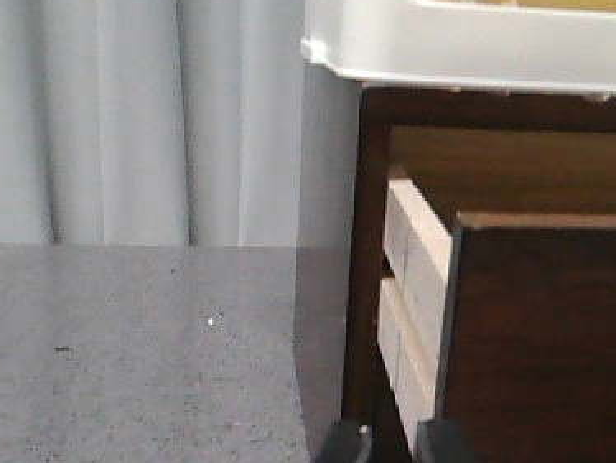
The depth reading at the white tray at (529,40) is 0.274m.
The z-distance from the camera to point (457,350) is 0.181m.
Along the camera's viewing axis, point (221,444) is 0.465m out.
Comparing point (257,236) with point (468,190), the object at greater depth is point (257,236).
